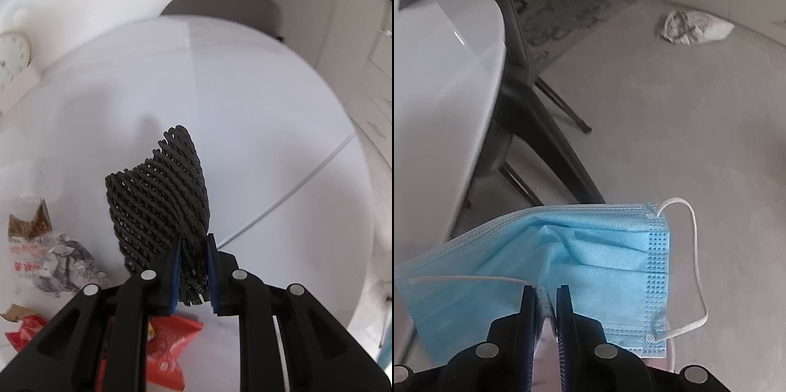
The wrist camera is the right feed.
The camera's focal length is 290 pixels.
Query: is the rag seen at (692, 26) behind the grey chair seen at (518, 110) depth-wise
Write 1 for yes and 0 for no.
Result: 1
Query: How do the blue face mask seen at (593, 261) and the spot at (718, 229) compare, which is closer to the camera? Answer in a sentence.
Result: When the blue face mask seen at (593, 261) and the spot at (718, 229) are compared by distance to the camera, the closer is the blue face mask seen at (593, 261).
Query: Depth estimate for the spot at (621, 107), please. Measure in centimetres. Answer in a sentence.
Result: The spot at (621, 107) has a depth from the camera of 117.5 centimeters.
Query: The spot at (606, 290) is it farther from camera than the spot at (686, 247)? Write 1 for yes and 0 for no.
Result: 0
